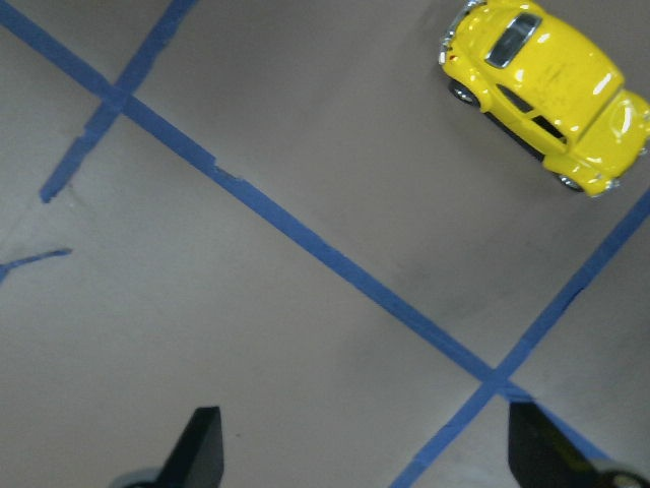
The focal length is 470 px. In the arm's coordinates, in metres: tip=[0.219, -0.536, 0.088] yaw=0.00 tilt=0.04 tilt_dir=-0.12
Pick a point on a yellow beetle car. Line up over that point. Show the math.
Yellow beetle car: pixel (515, 63)
Where the gripper would land: (342, 331)
Offset right in the image ~ 0.074 m
Offset up in the image ~ 0.128 m
Image right, in the arm's axes = (cos(yaw), sin(yaw)) = (cos(0.00), sin(0.00)) = (1.000, 0.000)
Image up, in the arm's axes = (-sin(yaw), cos(yaw)) = (0.000, 1.000)
Move = offset right * image right + offset up * image up = 0.074 * (1.000, 0.000) + 0.128 * (0.000, 1.000) = (0.074, 0.128) m
New position = tip + move = (0.219, -0.536) + (0.074, 0.128) = (0.293, -0.408) m
Distance to move = sqrt(0.074**2 + 0.128**2) = 0.148 m
Lined up to begin with (within 0.02 m)? 0.148 >= 0.02, so no
